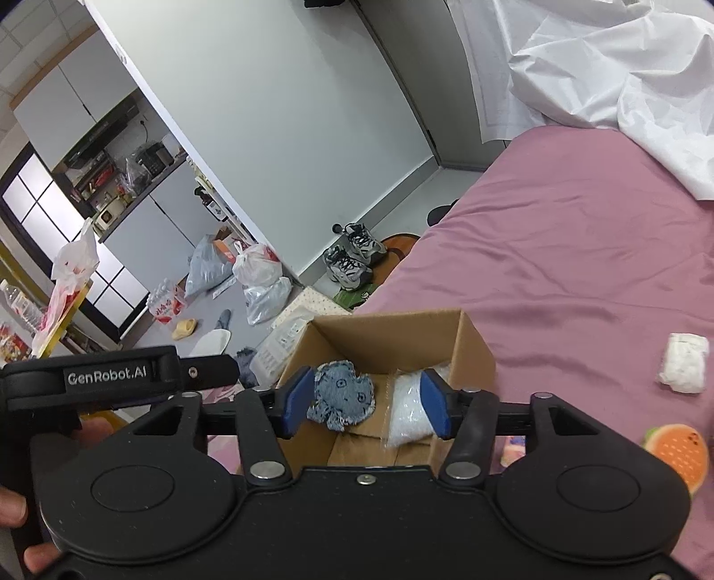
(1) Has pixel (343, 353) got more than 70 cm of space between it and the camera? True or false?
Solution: false
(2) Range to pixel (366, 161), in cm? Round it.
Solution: Maybe 138 cm.
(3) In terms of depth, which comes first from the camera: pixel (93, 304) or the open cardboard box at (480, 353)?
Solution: The open cardboard box at (480, 353) is in front.
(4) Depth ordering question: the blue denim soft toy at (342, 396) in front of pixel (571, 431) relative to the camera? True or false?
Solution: false
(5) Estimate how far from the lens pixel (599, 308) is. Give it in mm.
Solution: That's 245 mm.
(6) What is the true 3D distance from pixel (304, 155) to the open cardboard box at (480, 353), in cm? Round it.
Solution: My estimate is 119 cm.
